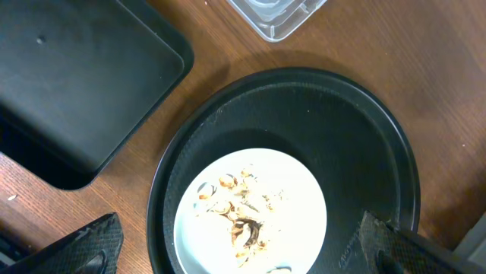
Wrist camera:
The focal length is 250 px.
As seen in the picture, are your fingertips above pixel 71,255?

yes

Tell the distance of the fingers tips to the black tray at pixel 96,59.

255 mm

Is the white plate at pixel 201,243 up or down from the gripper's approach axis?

down

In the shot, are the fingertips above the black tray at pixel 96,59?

no

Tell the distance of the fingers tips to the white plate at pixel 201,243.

226 mm

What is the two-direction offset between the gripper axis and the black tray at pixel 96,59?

left 156 mm, up 32 mm

